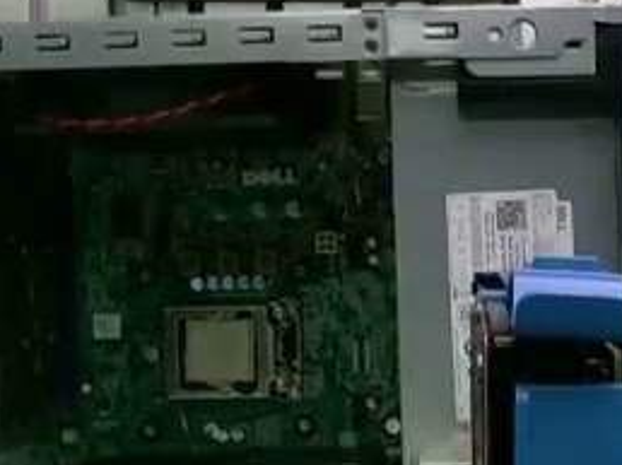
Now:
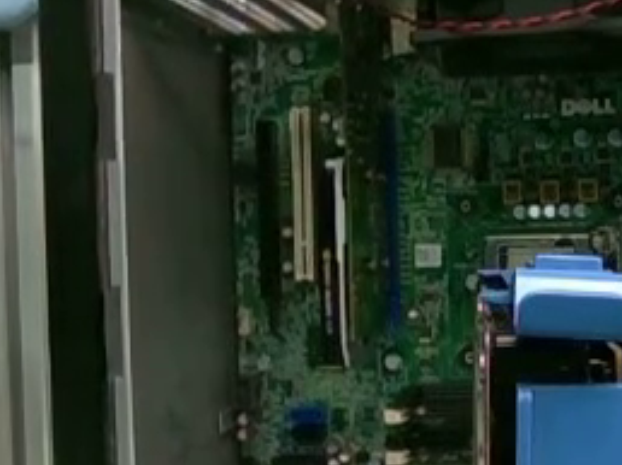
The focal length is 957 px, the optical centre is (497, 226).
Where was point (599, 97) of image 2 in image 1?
[280, 167]
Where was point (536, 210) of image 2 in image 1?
[214, 282]
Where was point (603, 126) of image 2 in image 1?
[283, 197]
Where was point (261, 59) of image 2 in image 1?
out of view
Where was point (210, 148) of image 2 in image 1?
out of view
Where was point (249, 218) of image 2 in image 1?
out of view
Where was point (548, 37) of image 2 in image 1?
[160, 132]
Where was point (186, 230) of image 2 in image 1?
out of view
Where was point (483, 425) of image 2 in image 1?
on the gripper
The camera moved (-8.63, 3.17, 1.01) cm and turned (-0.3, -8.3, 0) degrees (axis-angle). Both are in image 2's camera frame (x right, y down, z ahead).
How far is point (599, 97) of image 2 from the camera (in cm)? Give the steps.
Match in image 1: (280, 167)
Lens distortion: small
Without the rotation = (280, 167) rotated by (0.3, 8.3, 0) degrees = (422, 163)
Parallax in x = 422 - 599 = -177 px
Pixels from centre = 422 - 497 = -75 px
Depth = (focal length × move right - pixels from centre × move ahead) / parallax = (957 × (-8.63) - (-75) × 1.01) / (-177) = (-8258.91 - (-75.75)) / (-177) = -8183.16 / (-177) = 46.2 cm
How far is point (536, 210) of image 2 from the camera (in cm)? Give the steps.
Match in image 1: (214, 282)
Lens distortion: small
Without the rotation = (214, 282) rotated by (0.3, 8.3, 0) degrees = (360, 275)
Parallax in x = 360 - 536 = -176 px
Pixels from centre = 360 - 497 = -137 px
Depth = (focal length × move right - pixels from centre × move ahead) / parallax = (957 × (-8.63) - (-137) × 1.01) / (-176) = (-8258.91 - (-138.37)) / (-176) = -8120.54 / (-176) = 46.1 cm
